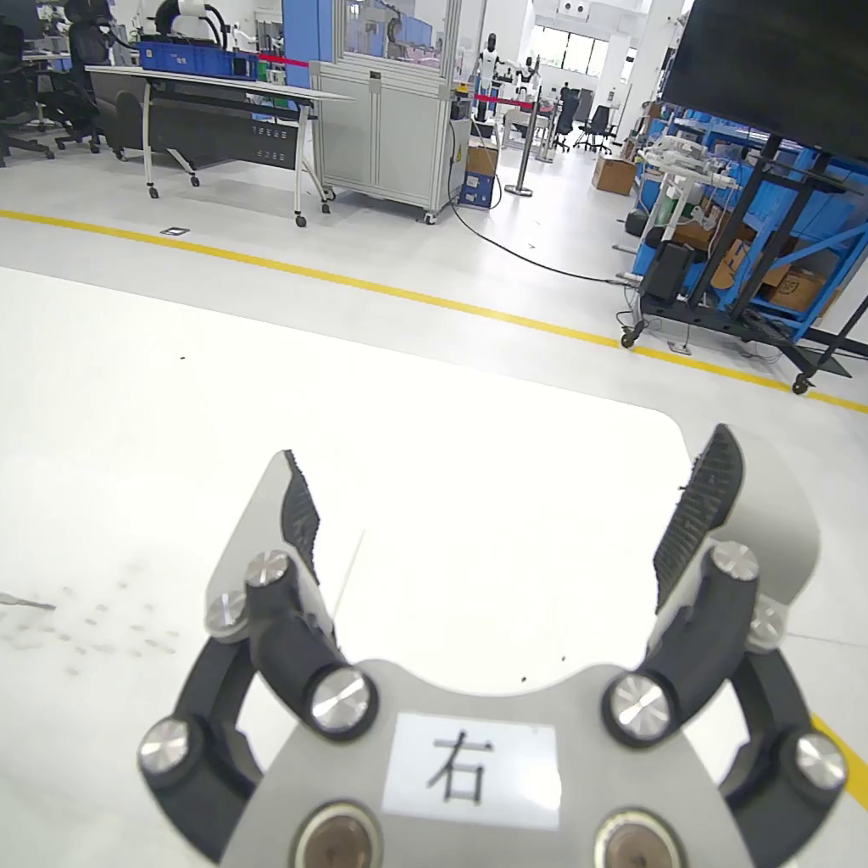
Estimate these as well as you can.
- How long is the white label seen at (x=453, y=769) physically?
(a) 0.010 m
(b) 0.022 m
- b
